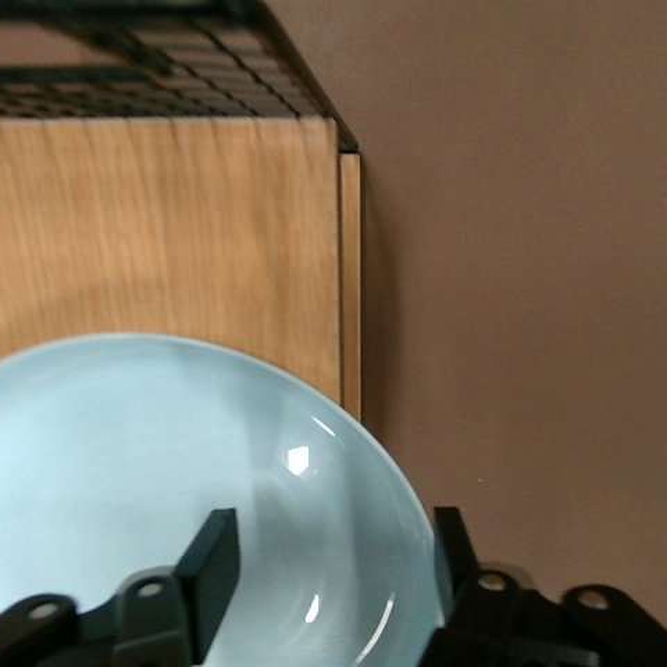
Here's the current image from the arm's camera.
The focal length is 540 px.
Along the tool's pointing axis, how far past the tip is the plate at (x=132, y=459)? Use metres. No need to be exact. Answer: 0.02 m
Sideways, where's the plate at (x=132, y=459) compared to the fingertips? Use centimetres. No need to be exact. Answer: left 7 cm
